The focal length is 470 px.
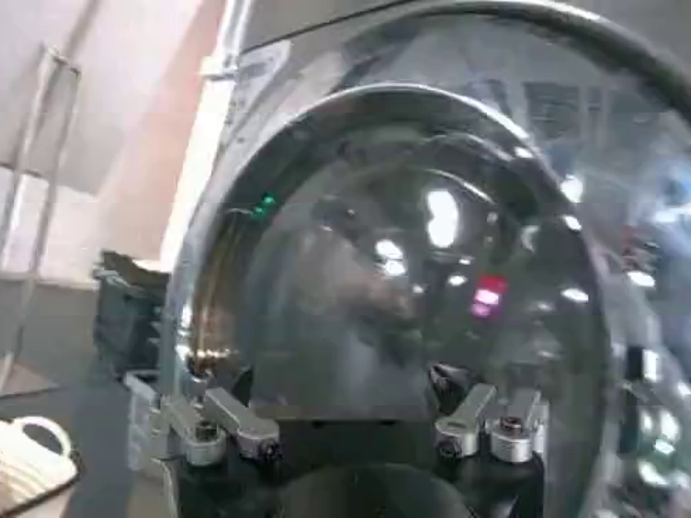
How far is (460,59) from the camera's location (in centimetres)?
36.3

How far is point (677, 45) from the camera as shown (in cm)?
28.3

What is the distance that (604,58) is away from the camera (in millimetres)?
298

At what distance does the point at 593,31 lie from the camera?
30.2 cm
